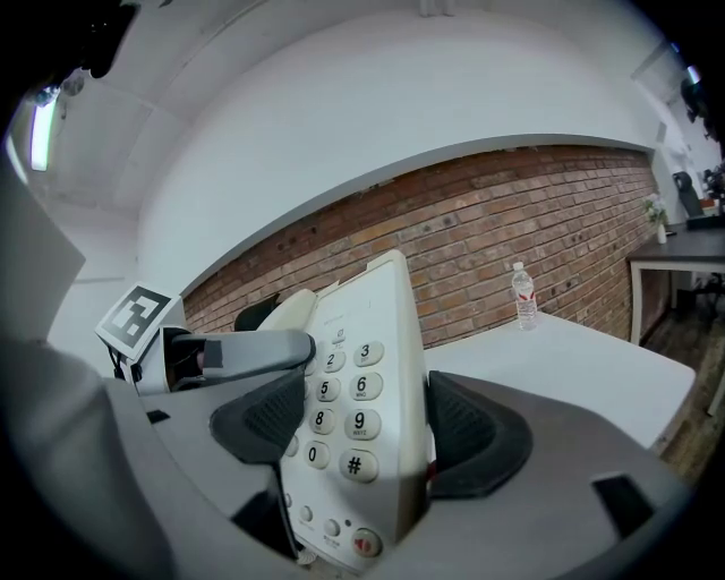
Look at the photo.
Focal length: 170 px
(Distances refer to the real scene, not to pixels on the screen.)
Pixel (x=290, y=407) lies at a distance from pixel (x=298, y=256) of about 76.7 cm.
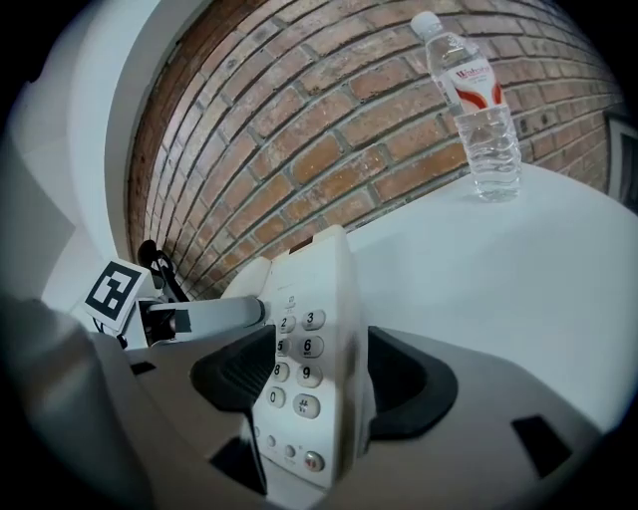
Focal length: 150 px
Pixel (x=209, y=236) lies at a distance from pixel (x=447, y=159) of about 64.2 cm.
